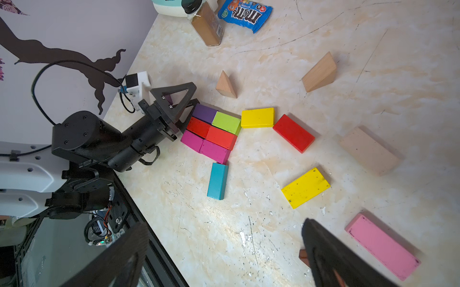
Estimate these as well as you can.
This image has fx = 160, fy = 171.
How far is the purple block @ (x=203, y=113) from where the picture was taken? 35.8 centimetres
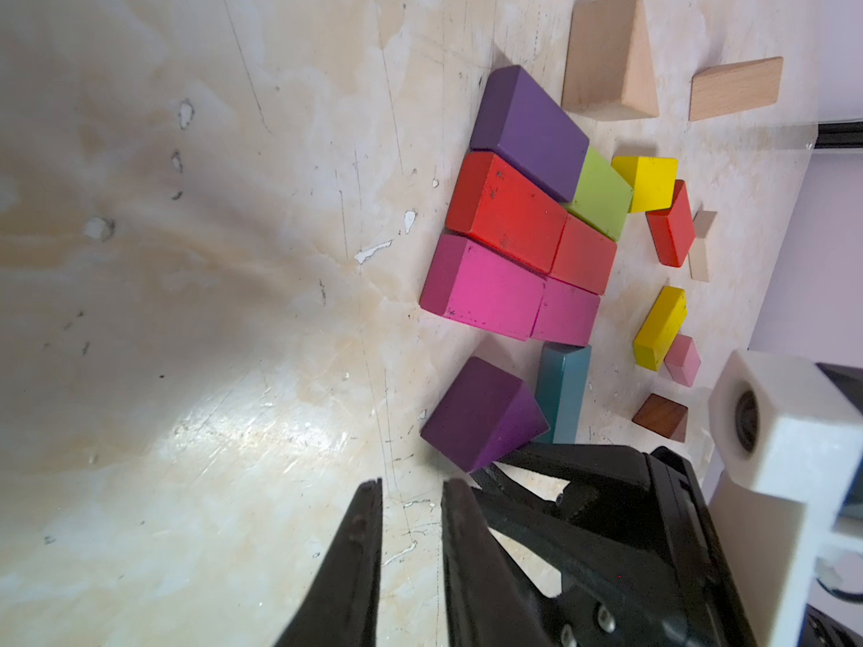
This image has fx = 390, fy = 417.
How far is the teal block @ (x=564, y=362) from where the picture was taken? 21.2 centimetres
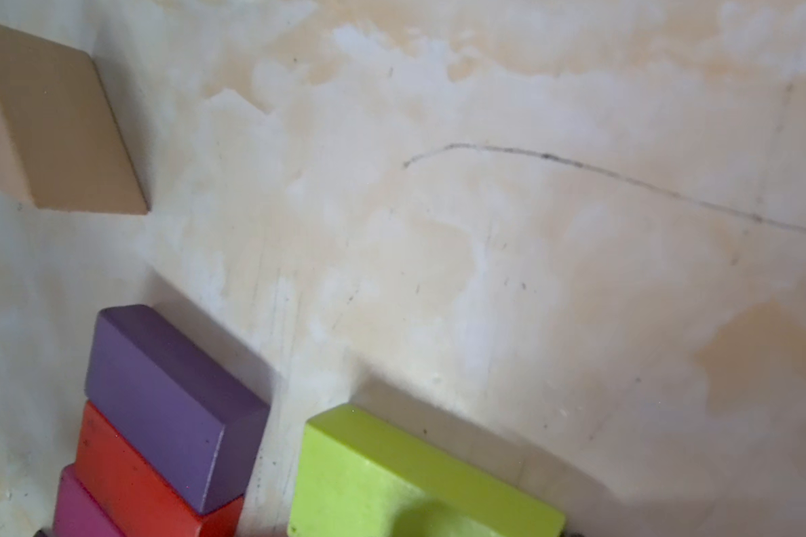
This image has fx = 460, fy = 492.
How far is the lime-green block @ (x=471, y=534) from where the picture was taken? 8.6 centimetres
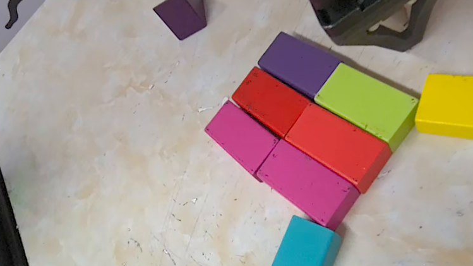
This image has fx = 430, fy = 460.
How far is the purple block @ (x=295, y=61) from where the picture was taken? 30.4 centimetres
